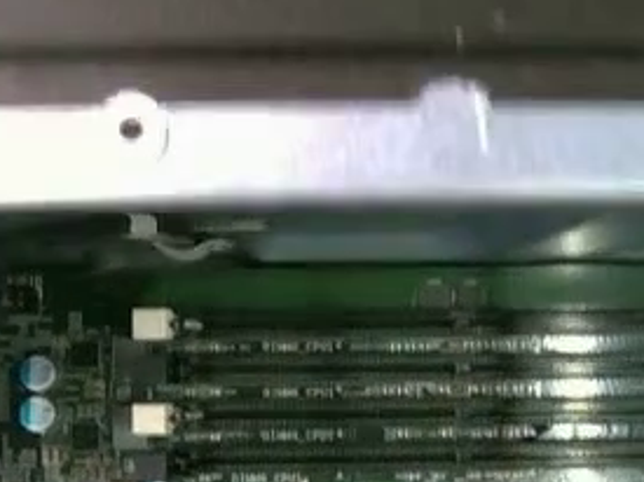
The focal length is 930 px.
Range to the spot at x=530, y=354 (centimetres)? Roughly is fine.
=> 22
The spot at x=26, y=396 from the spot at x=115, y=73, distance (centimetres)? Roughly is fine.
=> 16
how far away is the spot at x=144, y=101 from the camera in this shot
Use centimetres. Roughly is fine.
=> 7
How far off is the spot at x=584, y=431 from whoever took this picture (centimetres)? Roughly is fine.
=> 22
For this image, determine the depth of the spot at x=45, y=160. Use centimetres. Roughly is fine.
=> 6
